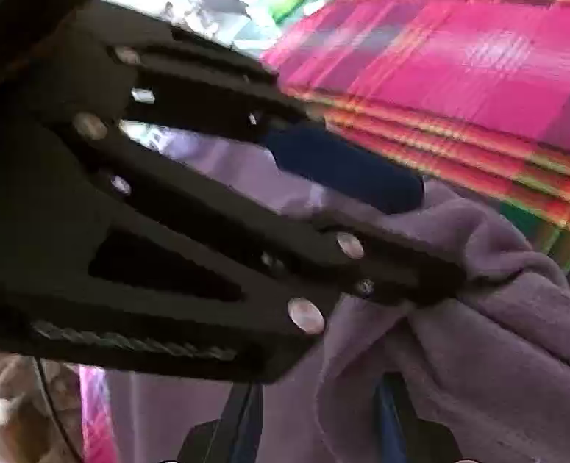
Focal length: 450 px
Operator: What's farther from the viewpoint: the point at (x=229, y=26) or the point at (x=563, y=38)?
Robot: The point at (x=229, y=26)
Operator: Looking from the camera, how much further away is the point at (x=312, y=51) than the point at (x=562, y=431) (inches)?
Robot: 9.7 inches
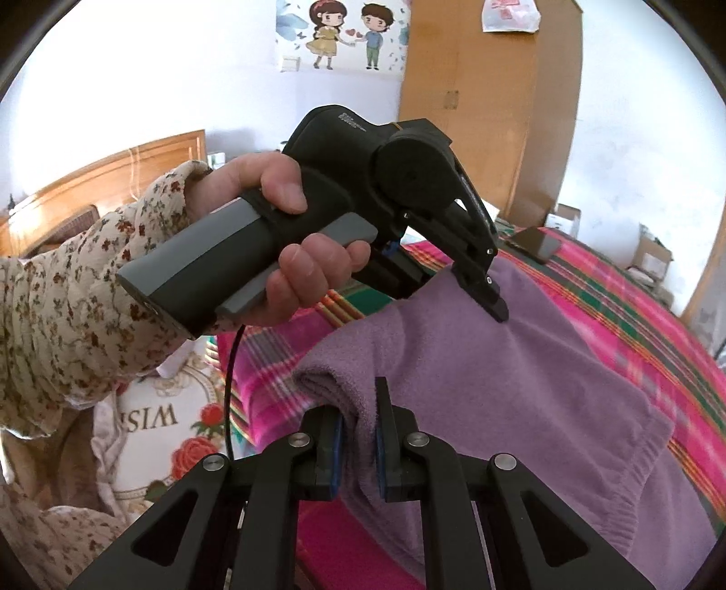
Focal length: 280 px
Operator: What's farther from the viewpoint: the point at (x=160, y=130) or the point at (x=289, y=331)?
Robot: The point at (x=160, y=130)
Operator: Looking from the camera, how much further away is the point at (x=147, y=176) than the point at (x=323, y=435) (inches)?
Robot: 28.3 inches
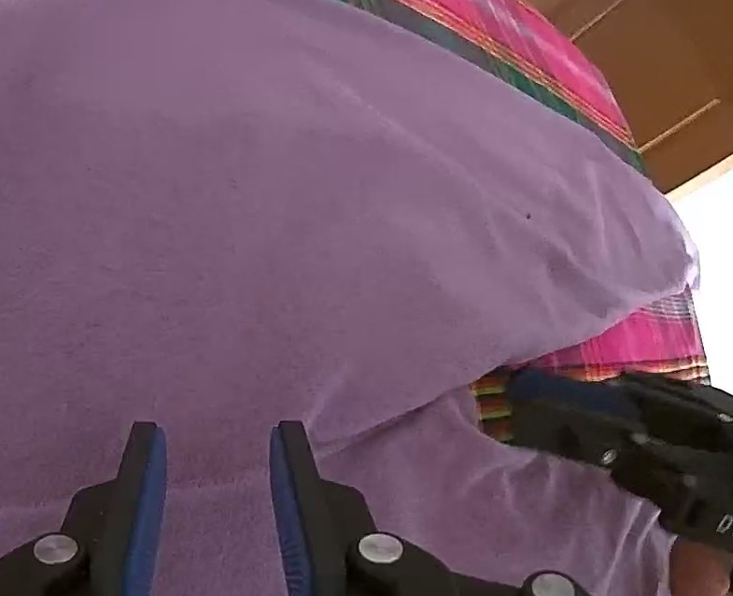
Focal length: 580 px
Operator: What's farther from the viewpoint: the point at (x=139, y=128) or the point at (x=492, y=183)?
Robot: The point at (x=492, y=183)
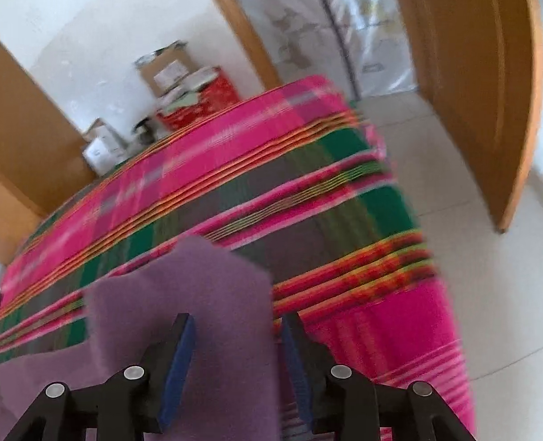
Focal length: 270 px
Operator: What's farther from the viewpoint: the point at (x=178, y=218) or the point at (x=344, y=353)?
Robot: The point at (x=178, y=218)
